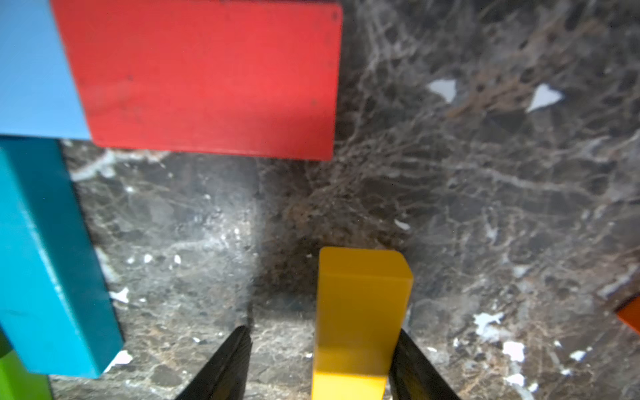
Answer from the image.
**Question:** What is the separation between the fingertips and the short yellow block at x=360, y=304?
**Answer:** about 36 millimeters

